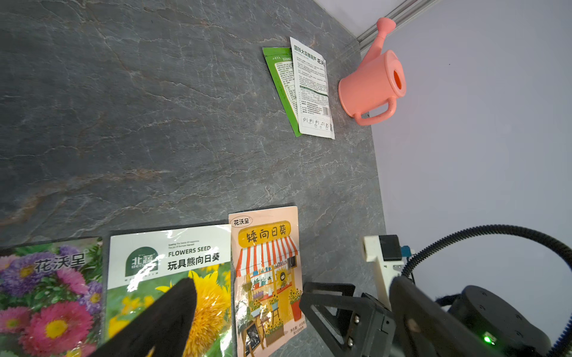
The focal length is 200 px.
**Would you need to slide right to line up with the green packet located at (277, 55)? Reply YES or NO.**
NO.

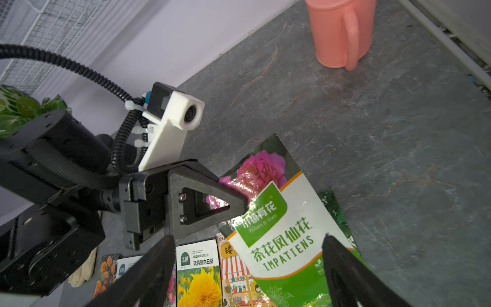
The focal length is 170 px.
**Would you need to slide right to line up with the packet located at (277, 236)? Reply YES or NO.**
YES.

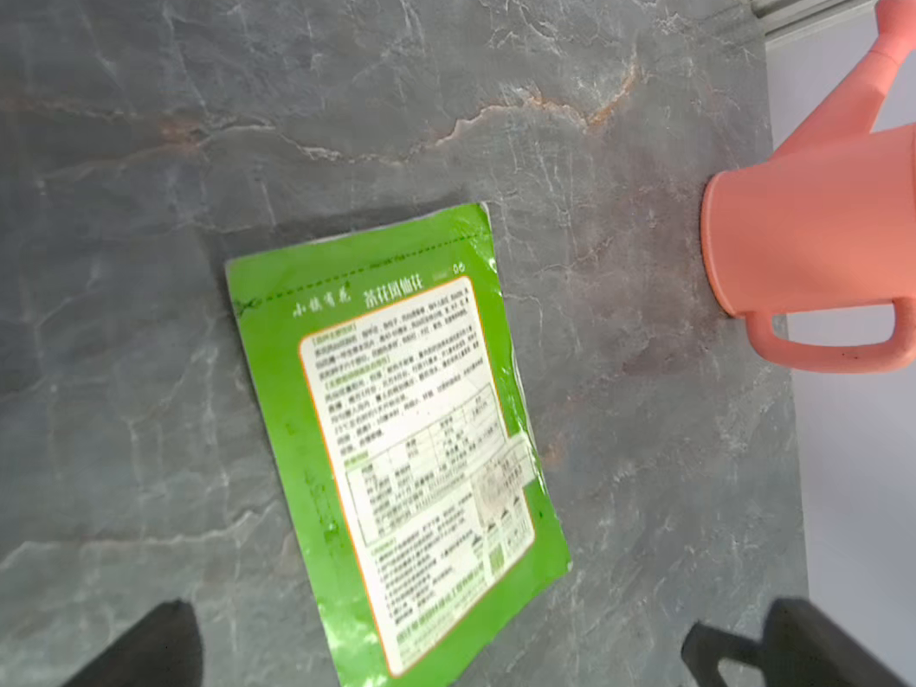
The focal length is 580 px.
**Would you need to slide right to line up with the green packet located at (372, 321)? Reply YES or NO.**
NO.

